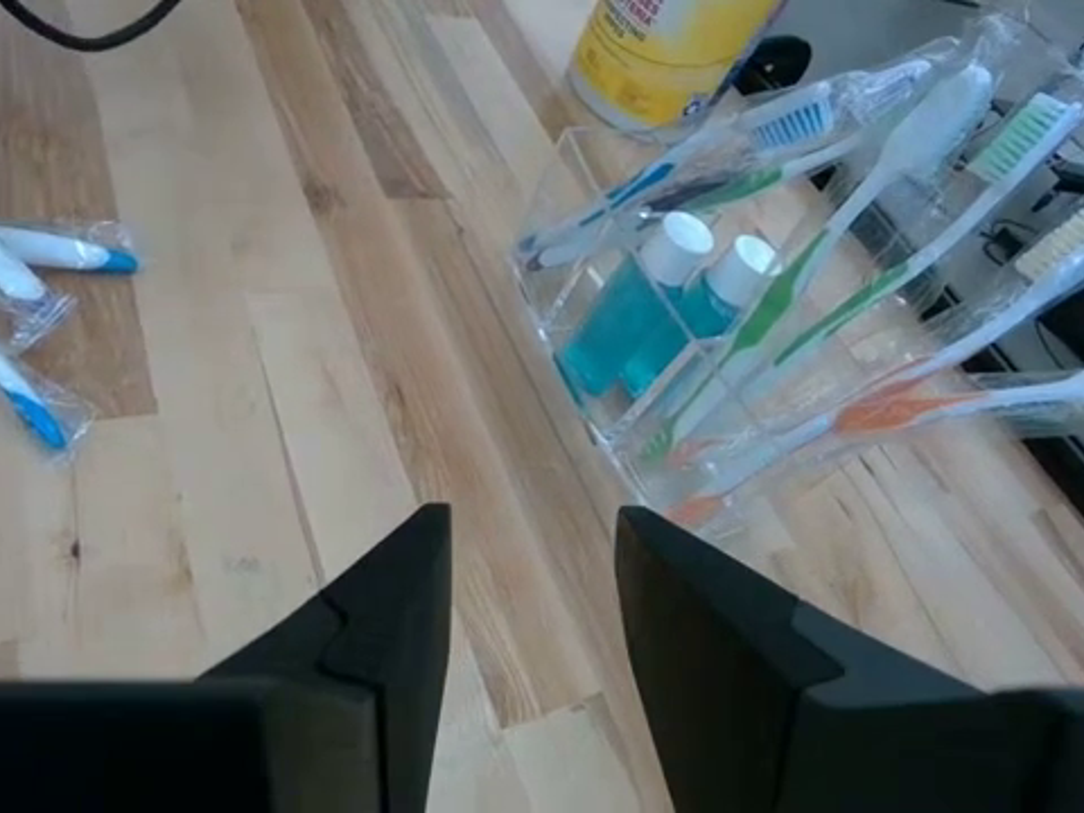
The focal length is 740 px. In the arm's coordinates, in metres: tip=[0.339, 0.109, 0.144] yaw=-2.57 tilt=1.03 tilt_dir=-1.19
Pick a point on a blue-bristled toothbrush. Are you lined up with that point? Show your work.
Blue-bristled toothbrush: at (929, 134)
Where the gripper would land, going straight down: (345, 755)
Error right in the image ≈ 0.132 m
Error up in the image ≈ 0.150 m
Image right, in the arm's axes = (cos(yaw), sin(yaw)) = (cos(-2.57), sin(-2.57)) = (-0.841, -0.541)
Image up, in the arm's axes = (-sin(yaw), cos(yaw)) = (0.541, -0.841)
Move = error right × image right + error up × image up = 0.132 × (-0.841, -0.541) + 0.150 × (0.541, -0.841) = (-0.030, -0.198) m
Target = tip + move = (0.339, 0.109) + (-0.030, -0.198) = (0.309, -0.089) m
Length of the move = √((-0.030)² + (-0.198)²) = 0.200 m
Lined up (within 0.02 m)? 0.200 ≥ 0.02, so no
